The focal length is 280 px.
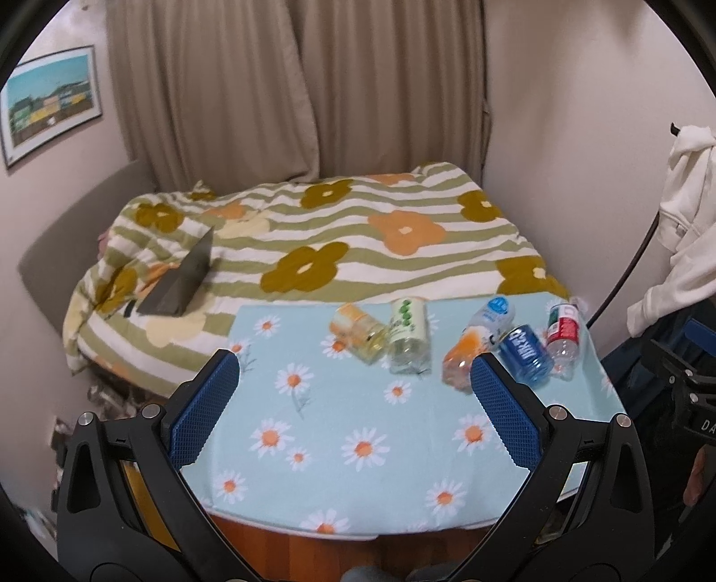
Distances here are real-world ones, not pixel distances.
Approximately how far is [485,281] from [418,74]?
4.095 ft

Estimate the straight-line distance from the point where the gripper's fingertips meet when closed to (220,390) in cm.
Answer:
6.7

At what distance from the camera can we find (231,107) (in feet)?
3.98

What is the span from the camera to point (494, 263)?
0.72m

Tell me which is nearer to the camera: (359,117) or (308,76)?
(308,76)

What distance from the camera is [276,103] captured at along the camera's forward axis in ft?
3.99

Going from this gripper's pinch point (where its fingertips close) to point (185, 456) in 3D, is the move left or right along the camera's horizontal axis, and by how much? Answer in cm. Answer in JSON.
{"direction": "left", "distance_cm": 5.2}

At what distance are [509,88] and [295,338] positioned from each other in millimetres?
1409

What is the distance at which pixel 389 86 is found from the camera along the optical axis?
123.5cm

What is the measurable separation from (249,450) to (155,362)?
61.5cm

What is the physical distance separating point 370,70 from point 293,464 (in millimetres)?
1615

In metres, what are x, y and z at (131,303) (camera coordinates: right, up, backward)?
(-0.883, -0.113, -0.814)

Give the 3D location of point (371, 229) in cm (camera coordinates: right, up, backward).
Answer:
(5.5, 16.4, -99.5)

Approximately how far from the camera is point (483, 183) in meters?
1.47

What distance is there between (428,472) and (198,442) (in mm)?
328

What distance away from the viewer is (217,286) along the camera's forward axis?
87.9 cm

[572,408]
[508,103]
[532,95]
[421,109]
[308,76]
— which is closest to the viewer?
[572,408]

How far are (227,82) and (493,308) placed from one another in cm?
160.2

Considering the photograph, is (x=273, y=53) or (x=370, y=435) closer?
(x=370, y=435)

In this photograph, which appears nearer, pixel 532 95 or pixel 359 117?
pixel 532 95

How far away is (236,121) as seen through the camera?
1277mm

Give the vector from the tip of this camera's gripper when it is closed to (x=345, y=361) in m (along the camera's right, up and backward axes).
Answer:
(-0.016, -0.106, -0.300)

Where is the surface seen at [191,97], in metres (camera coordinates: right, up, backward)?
(-0.959, 1.029, -1.147)

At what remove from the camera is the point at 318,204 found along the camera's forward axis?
49.12 inches

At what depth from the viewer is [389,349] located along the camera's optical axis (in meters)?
0.40

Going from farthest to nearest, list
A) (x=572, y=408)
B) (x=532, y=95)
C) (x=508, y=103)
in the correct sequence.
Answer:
(x=508, y=103)
(x=532, y=95)
(x=572, y=408)

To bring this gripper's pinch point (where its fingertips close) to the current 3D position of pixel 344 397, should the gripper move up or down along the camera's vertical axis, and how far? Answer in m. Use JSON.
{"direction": "down", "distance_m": 0.148}
